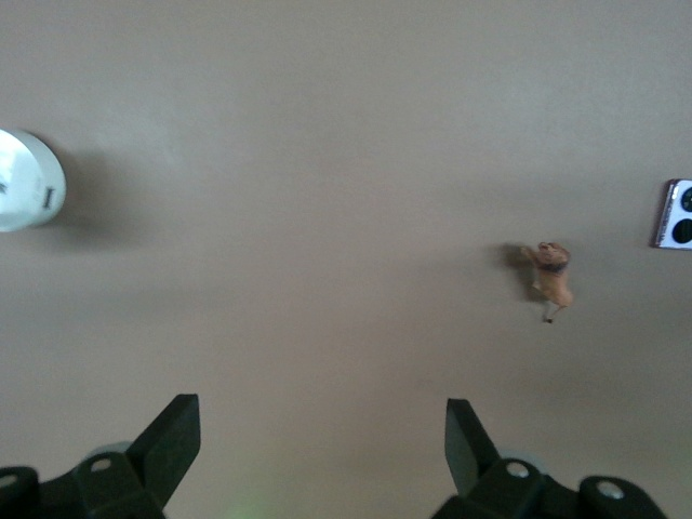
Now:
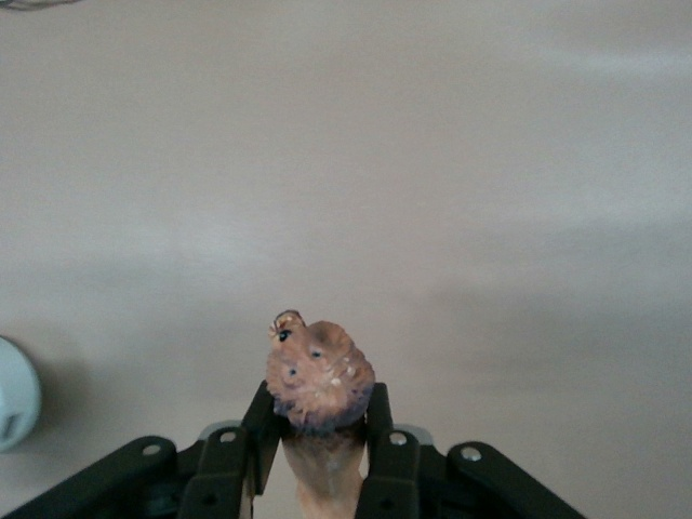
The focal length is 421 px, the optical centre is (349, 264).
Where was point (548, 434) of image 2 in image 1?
[444, 189]
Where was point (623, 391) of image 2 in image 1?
[493, 157]
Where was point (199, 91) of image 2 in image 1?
out of view
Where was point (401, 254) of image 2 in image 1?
[345, 58]
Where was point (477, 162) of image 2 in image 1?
out of view
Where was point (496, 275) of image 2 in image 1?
[412, 74]
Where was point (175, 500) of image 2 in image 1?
on the gripper
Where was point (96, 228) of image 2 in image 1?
[99, 35]
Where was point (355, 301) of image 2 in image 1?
[311, 95]
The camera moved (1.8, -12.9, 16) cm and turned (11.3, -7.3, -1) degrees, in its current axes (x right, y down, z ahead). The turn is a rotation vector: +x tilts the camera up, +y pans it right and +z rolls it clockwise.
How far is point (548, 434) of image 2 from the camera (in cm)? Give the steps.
Same point in image 1: (444, 189)
Lens distortion: small
With the camera's turn undone = (444, 189) rotated by (-11.3, 7.3, 1) degrees = (501, 274)
Disparity in y = 274 − 434 = -160 px
Pixels from centre = 274 − 264 = 10 px
Depth = (focal length × move down − pixels from centre × move ahead) / disparity = (421 × (-12.9) − 10 × 16) / (-160) = (-5430.9 − 160) / (-160) = -5590.9 / (-160) = 34.9 cm
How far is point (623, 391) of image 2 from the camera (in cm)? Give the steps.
Same point in image 1: (493, 157)
Lens distortion: small
With the camera's turn undone = (493, 157) rotated by (-11.3, 7.3, 1) degrees = (552, 242)
Disparity in y = 242 − 391 = -149 px
Pixels from centre = 242 − 264 = -22 px
Depth = (focal length × move down − pixels from centre × move ahead) / disparity = (421 × (-12.9) − (-22) × 16) / (-149) = (-5430.9 − (-352)) / (-149) = -5078.9 / (-149) = 34.1 cm
